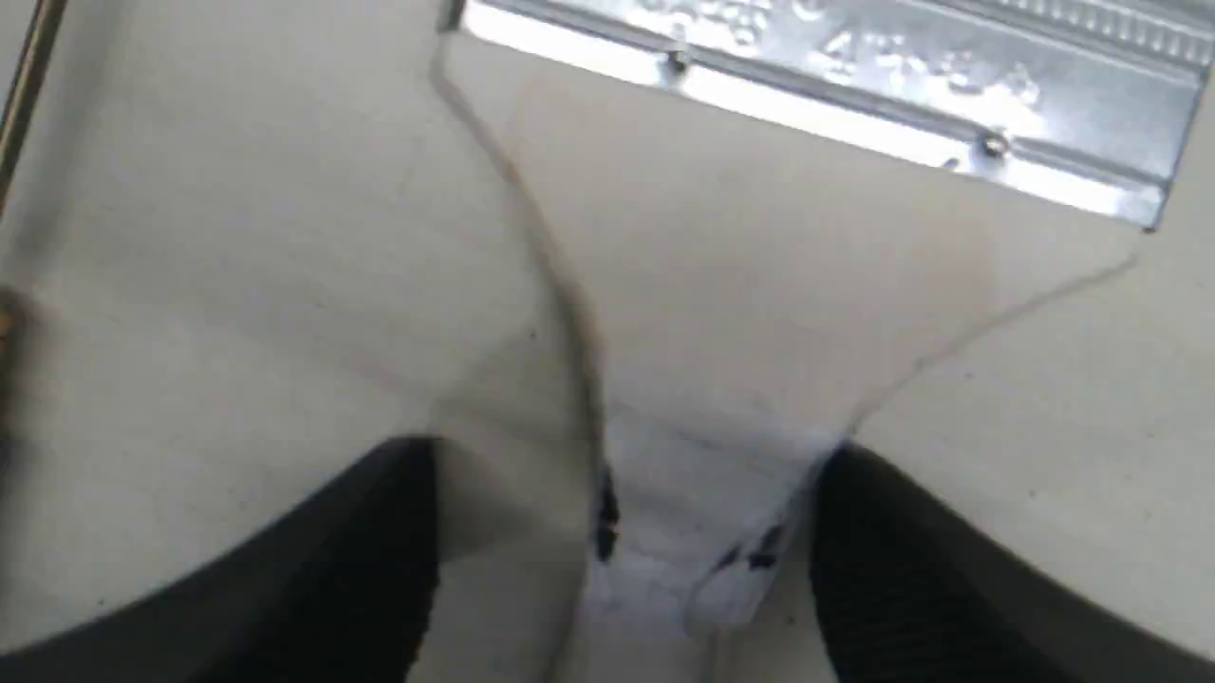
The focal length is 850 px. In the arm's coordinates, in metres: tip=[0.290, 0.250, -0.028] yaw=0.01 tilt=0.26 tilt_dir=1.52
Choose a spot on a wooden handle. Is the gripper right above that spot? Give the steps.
Wooden handle: pixel (665, 531)
Where the gripper would land: (623, 507)
Gap right in the picture ≈ 0.006 m
Gap up in the picture ≈ -0.001 m
Picture right, in the arm's axes = (cos(yaw), sin(yaw)) = (cos(0.01), sin(0.01)) = (1.000, 0.010)
Picture up, in the arm's axes = (-sin(yaw), cos(yaw)) = (-0.010, 1.000)
Move = gap right × picture right + gap up × picture up = 0.006 × (1.000, 0.010) + (-0.001) × (-0.010, 1.000) = (0.006, -0.001) m
Goal = tip + move = (0.290, 0.250) + (0.006, -0.001) = (0.296, 0.249) m
Length of the move = √(0.006² + (-0.001)²) = 0.006 m
Lined up (within 0.02 m)? 0.006 < 0.02, so yes
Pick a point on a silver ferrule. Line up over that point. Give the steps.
Silver ferrule: pixel (855, 103)
Where the gripper would land: (623, 507)
Gap right in the picture ≈ 0.029 m
Gap up in the picture ≈ 0.057 m
Picture right, in the arm's axes = (cos(yaw), sin(yaw)) = (cos(0.01), sin(0.01)) = (1.000, 0.010)
Picture up, in the arm's axes = (-sin(yaw), cos(yaw)) = (-0.010, 1.000)
Move = gap right × picture right + gap up × picture up = 0.029 × (1.000, 0.010) + 0.057 × (-0.010, 1.000) = (0.028, 0.057) m
Goal = tip + move = (0.290, 0.250) + (0.028, 0.057) = (0.318, 0.307) m
Length of the move = √(0.028² + 0.057²) = 0.064 m
Already lined up (within 0.02 m)? 0.064 ≥ 0.02, so no
